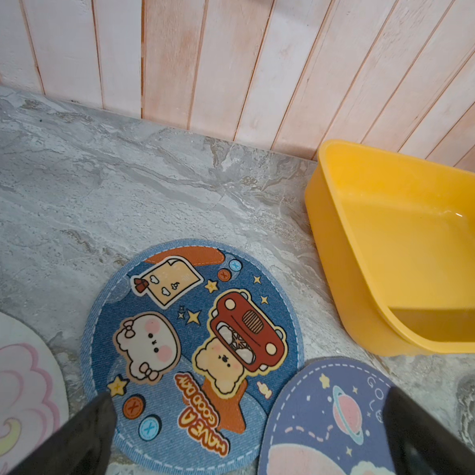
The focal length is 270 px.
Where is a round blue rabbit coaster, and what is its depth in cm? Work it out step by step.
Position in the image: (193, 354)
Opposite edges: (92, 309), (274, 399)
Apparent size = √((274 − 92)² + (399 − 309)²) = 203 px
Physical size ≈ 16.0 cm
Depth = focal length × physical size ÷ apparent size = 270 × 16.0 ÷ 203 = 21.3 cm
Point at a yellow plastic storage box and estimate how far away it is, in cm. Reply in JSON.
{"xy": [431, 248], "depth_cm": 39.0}
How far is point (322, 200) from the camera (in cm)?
28.8
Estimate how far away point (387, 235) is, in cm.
37.8
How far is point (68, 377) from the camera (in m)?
0.185
